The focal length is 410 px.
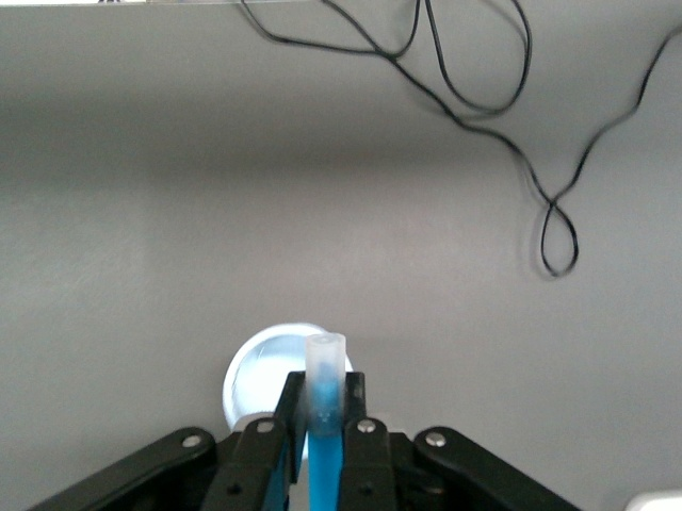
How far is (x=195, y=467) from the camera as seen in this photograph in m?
0.105

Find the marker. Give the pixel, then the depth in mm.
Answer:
[326,361], 146 mm

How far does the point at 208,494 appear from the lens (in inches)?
3.34

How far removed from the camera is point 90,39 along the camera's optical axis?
412 mm

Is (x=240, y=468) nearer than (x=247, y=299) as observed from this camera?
Yes

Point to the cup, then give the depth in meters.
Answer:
(261,373), 0.365 meters

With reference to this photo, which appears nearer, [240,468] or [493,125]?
[240,468]

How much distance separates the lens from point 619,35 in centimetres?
45.8

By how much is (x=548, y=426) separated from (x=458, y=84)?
1.168 feet

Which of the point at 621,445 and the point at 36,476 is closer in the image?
the point at 36,476

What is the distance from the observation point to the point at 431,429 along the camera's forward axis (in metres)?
0.114

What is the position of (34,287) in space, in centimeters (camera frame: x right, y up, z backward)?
(-28.3, -2.8, -37.4)

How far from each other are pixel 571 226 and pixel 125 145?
454 millimetres

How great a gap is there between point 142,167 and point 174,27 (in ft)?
0.503

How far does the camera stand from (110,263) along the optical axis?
38.2cm

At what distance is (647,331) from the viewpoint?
0.413 metres

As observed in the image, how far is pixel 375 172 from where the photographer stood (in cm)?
41.4

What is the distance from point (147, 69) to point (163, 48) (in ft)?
0.092

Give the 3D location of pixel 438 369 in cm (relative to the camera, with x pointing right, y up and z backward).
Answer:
(9.0, -10.7, -39.2)
